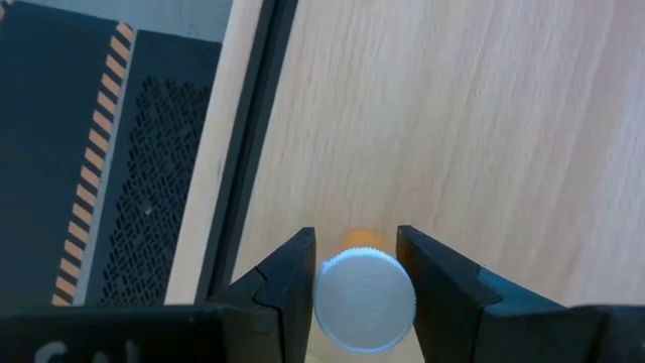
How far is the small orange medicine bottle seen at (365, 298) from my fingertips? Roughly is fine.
About 0.03 meters.
